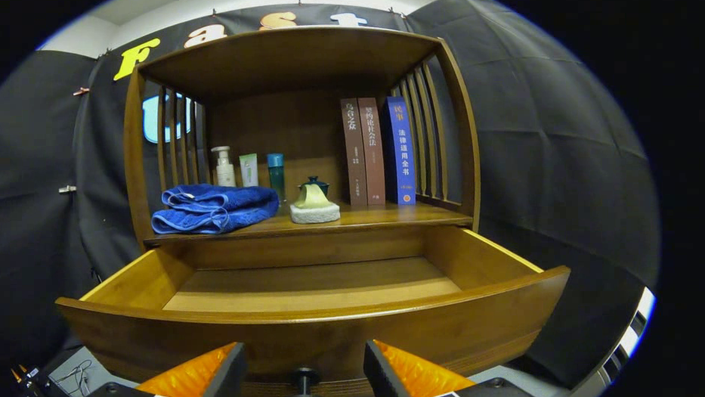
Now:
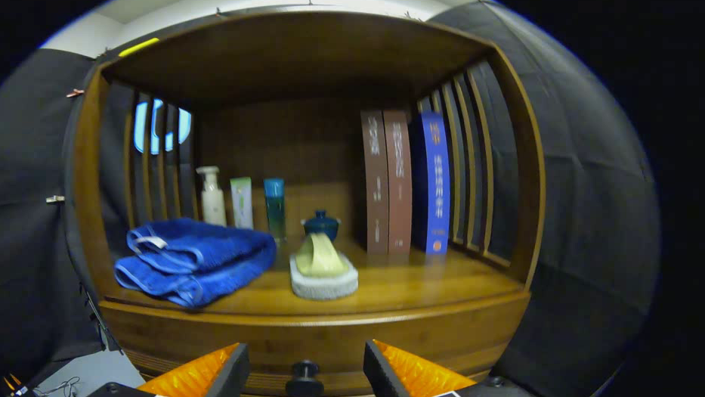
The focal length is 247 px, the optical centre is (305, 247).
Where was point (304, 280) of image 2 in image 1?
[300, 210]
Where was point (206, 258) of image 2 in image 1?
[230, 200]
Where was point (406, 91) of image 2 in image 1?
[382, 80]
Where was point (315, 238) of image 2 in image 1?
[309, 187]
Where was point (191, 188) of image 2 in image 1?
[206, 167]
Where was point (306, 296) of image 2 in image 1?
[302, 221]
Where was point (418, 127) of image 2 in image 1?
[385, 109]
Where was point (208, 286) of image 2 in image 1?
[232, 218]
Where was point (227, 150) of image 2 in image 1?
[235, 134]
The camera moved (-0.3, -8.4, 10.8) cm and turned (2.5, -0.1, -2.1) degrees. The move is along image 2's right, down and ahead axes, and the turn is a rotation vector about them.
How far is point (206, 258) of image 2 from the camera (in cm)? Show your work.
Match in image 1: (230, 200)
Lens distortion: too large to triangulate
Estimated depth ≈ 25.2 cm
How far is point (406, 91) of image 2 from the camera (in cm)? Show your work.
Match in image 1: (382, 80)
Lens distortion: too large to triangulate
Estimated depth ≈ 39.4 cm
